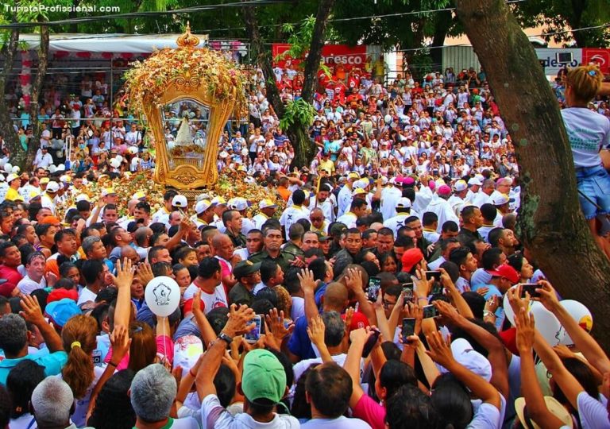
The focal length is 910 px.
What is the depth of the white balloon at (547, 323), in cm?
503.9
